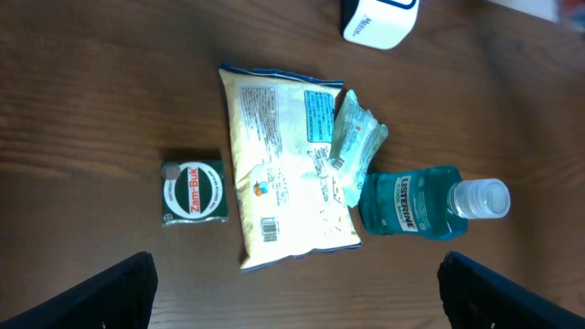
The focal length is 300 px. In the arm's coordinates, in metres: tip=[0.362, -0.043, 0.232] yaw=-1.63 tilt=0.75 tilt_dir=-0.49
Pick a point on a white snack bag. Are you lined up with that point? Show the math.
White snack bag: at (297, 223)
Going straight down, the gripper lands at: (212, 239)
Error right in the picture ≈ 0.079 m
Error up in the picture ≈ 0.018 m
Picture right, in the arm's axes = (cos(yaw), sin(yaw)) = (cos(-1.63), sin(-1.63)) = (-0.059, -0.998)
Picture up, in the arm's axes = (-sin(yaw), cos(yaw)) = (0.998, -0.059)
Move = error right × picture right + error up × picture up = 0.079 × (-0.059, -0.998) + 0.018 × (0.998, -0.059) = (0.013, -0.080) m
Target = tip + move = (0.362, -0.043) + (0.013, -0.080) = (0.375, -0.123) m
Distance to move = √(0.013² + (-0.080)²) = 0.081 m
Lined up (within 0.02 m)? 0.081 ≥ 0.02, so no
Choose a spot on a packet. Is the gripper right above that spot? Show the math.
Packet: at (360, 133)
Going straight down, the gripper lands at: (212, 239)
Error right in the picture ≈ 0.163 m
Error up in the picture ≈ 0.126 m
Picture right, in the arm's axes = (cos(yaw), sin(yaw)) = (cos(-1.63), sin(-1.63)) = (-0.059, -0.998)
Picture up, in the arm's axes = (-sin(yaw), cos(yaw)) = (0.998, -0.059)
Move = error right × picture right + error up × picture up = 0.163 × (-0.059, -0.998) + 0.126 × (0.998, -0.059) = (0.116, -0.170) m
Target = tip + move = (0.362, -0.043) + (0.116, -0.170) = (0.478, -0.213) m
Distance to move = √(0.116² + (-0.170)²) = 0.206 m
Lined up (within 0.02 m)? 0.206 ≥ 0.02, so no
